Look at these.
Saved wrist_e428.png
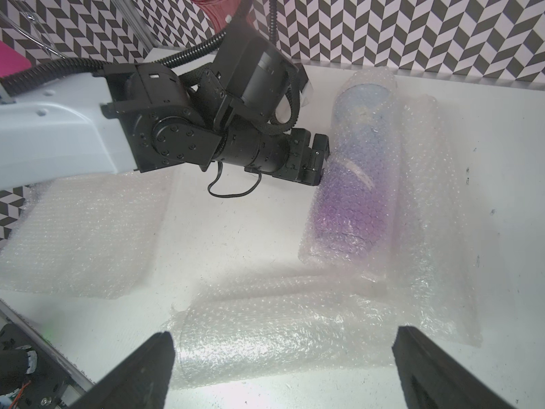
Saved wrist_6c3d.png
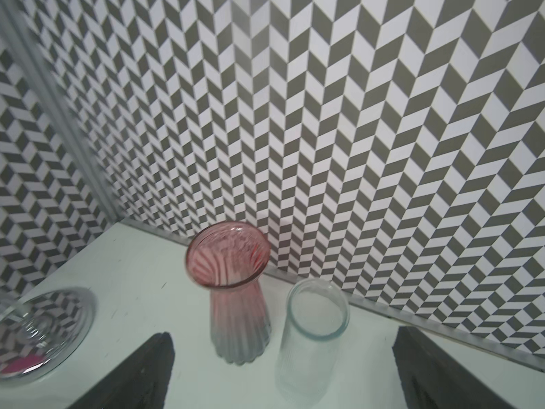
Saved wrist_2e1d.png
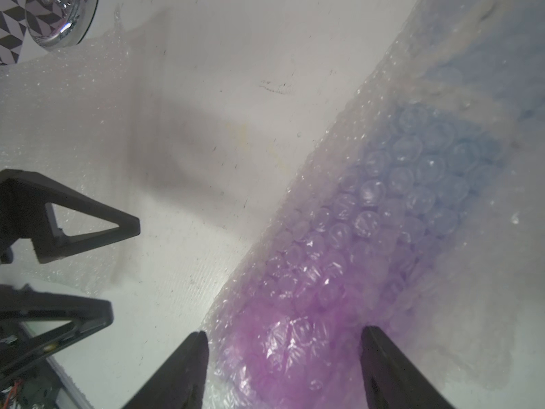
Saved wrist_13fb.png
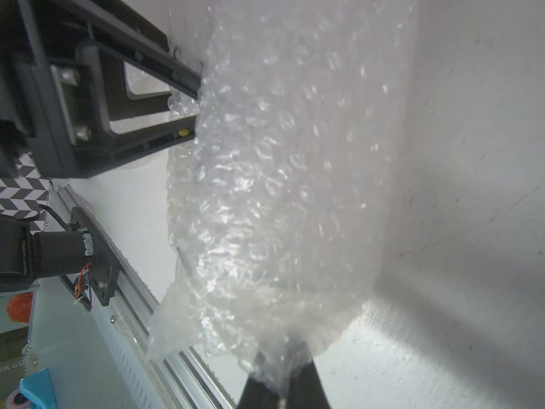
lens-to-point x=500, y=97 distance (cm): 10.3
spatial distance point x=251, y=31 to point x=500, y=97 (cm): 10.9
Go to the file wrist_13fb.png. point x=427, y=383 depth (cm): 11.4
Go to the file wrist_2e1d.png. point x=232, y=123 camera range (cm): 23.3
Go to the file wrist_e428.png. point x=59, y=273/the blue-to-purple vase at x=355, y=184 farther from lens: point x=59, y=273
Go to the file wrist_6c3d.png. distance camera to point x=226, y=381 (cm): 34.8
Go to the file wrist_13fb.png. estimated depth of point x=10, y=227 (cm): 25.8
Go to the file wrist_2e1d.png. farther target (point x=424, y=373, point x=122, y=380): point x=122, y=380
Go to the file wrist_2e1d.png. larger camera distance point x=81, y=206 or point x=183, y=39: point x=183, y=39
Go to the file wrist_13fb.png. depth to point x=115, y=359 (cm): 29.1
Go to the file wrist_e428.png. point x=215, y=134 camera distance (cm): 21.0
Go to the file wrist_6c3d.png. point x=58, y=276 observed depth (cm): 45.7
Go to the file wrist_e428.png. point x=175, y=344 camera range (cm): 25.6
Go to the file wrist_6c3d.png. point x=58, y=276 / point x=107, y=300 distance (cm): 13.6
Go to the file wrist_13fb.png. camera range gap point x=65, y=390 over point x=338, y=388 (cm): 24.2
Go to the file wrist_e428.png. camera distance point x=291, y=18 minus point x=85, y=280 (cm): 9.8
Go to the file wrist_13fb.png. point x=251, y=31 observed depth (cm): 6.7
